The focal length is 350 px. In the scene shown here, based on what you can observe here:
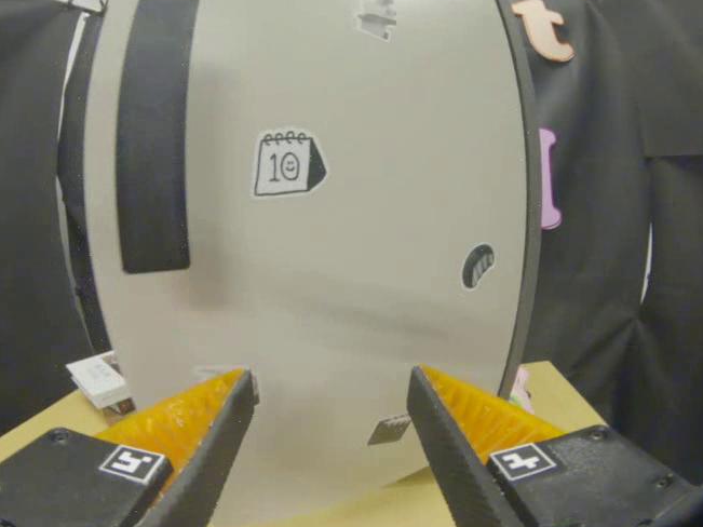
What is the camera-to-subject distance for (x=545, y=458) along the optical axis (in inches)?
2.94

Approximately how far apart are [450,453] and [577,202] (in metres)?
0.971

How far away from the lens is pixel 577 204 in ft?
2.710

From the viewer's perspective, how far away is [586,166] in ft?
2.595

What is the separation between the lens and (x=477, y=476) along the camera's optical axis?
0.078 metres

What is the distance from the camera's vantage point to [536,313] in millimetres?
924

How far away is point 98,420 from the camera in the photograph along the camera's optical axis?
477 millimetres

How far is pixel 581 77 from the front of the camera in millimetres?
714

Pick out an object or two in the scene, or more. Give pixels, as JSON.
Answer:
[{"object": "dark vertical handle", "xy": [152, 133]}, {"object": "shoe cabinet door", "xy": [310, 201]}]

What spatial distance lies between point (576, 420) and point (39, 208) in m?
1.517

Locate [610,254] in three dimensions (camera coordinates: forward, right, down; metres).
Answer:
(0.845, 0.774, -0.019)

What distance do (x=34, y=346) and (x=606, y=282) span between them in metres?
1.751

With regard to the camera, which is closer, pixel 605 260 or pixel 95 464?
pixel 95 464

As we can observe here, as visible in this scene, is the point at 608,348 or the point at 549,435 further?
the point at 608,348

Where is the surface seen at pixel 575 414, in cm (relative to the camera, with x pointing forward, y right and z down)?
(57.1, 47.9, 36.7)

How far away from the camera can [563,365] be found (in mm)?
956

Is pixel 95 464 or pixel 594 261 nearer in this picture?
pixel 95 464

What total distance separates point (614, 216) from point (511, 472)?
106.1 centimetres
